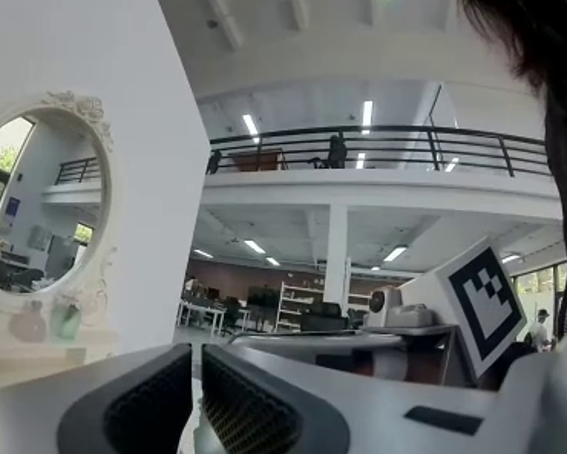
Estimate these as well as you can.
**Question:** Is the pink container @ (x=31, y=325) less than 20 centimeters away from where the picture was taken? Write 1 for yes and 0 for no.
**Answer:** 0

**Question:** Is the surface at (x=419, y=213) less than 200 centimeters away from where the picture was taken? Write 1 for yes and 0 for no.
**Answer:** 0

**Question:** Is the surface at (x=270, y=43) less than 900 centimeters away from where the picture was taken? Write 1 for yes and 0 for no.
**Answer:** 1

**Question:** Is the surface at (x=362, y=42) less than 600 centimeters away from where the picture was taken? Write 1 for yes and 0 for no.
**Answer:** 1

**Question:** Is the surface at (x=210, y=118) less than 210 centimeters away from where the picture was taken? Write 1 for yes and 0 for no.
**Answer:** 0

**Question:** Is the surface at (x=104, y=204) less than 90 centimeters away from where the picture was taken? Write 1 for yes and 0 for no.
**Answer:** 1

